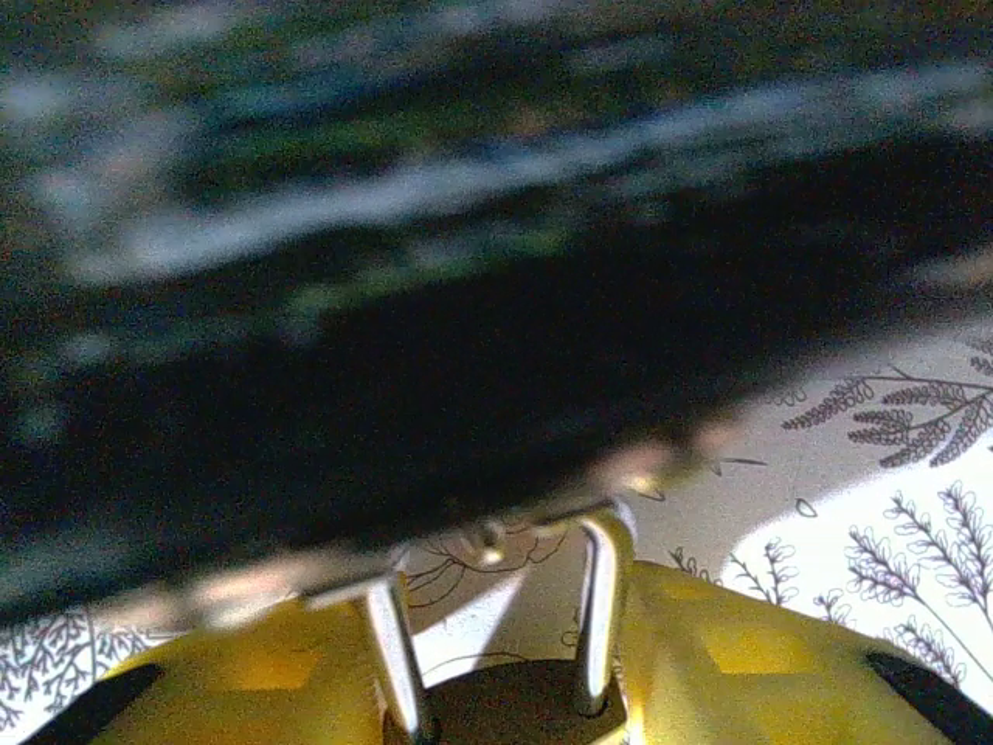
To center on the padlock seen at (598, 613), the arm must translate right.
